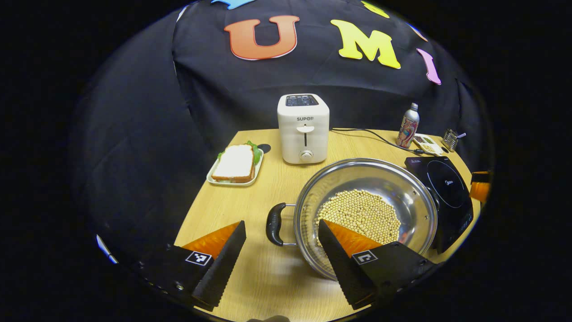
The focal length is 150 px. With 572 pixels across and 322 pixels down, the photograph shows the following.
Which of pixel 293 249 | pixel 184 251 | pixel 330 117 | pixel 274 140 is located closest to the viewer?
pixel 184 251

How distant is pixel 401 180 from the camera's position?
22.0 cm

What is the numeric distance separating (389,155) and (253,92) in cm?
56.6

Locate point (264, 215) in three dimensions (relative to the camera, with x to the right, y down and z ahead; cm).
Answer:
(-4.2, 11.9, 25.6)

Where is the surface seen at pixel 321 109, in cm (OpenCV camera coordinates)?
(7.8, -12.9, 28.9)

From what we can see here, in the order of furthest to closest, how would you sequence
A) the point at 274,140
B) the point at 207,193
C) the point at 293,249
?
1. the point at 274,140
2. the point at 207,193
3. the point at 293,249

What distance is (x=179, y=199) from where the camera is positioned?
510 millimetres

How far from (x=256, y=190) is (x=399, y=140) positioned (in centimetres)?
51.0

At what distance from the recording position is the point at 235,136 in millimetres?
546

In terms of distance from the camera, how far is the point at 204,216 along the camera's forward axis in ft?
0.818

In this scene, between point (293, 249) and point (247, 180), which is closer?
point (293, 249)

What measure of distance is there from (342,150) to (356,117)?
0.292m

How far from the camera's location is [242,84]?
0.490 m

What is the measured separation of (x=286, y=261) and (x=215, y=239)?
0.496 feet

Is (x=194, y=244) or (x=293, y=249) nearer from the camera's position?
(x=194, y=244)

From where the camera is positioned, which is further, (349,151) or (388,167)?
(349,151)

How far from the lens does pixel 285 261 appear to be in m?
0.177

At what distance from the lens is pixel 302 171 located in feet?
1.154

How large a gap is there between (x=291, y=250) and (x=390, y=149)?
450 mm

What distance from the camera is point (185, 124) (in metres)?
0.498

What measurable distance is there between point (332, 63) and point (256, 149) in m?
0.479

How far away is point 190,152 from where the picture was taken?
55.1 centimetres

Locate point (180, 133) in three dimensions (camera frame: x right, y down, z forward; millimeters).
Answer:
(-448, -138, 486)
